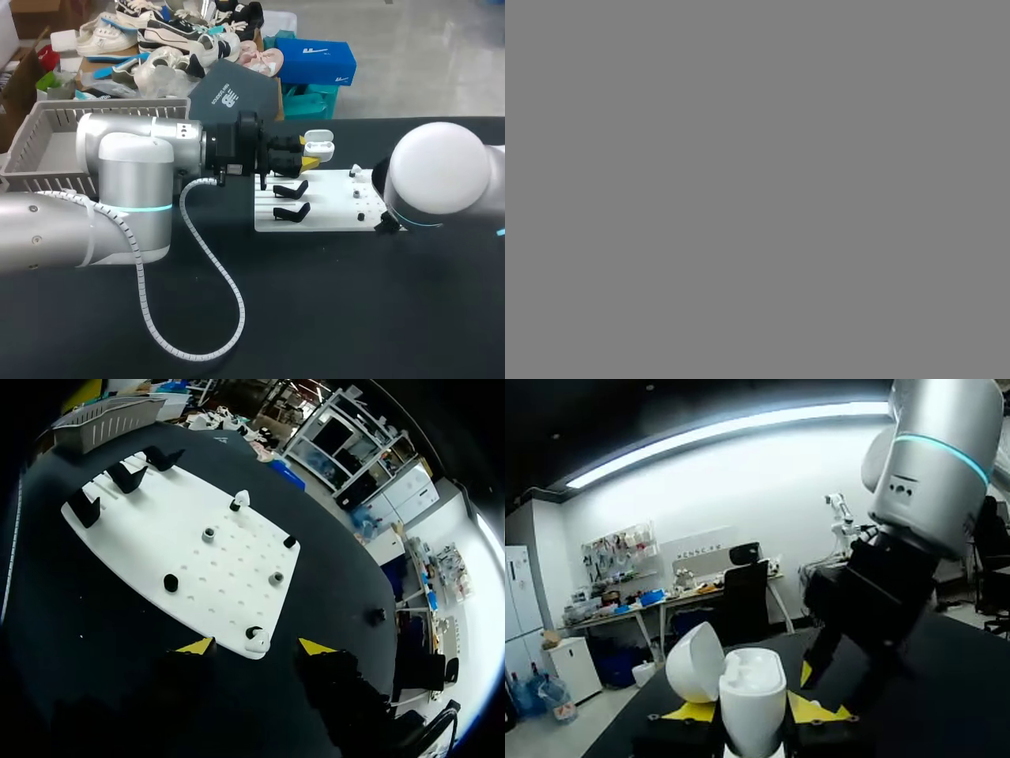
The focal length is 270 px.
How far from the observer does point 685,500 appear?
318.8 cm

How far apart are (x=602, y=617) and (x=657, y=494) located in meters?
1.655

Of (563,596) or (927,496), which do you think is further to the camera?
(563,596)

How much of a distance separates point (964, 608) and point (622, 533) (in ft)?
13.807

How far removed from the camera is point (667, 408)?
263.8 centimetres

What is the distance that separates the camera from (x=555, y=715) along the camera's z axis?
158.6 centimetres

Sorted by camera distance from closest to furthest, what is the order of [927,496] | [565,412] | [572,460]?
1. [927,496]
2. [565,412]
3. [572,460]

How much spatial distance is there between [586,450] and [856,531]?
3.323 meters

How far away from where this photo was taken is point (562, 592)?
2.969 m

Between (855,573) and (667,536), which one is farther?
(667,536)

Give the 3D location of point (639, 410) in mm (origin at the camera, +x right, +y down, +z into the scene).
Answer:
(-1397, -1926, 2630)

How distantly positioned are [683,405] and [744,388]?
72.2 cm

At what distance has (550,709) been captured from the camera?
5.185ft

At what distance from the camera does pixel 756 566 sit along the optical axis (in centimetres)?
211.1

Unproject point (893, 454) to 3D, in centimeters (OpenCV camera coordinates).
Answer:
(11.5, -10.0, 19.6)

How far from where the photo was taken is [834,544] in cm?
305.6

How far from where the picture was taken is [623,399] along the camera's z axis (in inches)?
99.28

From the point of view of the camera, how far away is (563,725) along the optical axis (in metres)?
1.617

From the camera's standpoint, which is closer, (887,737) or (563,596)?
(887,737)

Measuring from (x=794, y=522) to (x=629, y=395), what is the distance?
2572mm

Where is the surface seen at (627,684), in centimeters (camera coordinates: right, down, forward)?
(-134.3, 116.3, 237.5)

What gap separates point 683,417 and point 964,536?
10.452 ft

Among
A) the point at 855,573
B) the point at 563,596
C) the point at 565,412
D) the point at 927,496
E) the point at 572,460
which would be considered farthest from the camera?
the point at 563,596
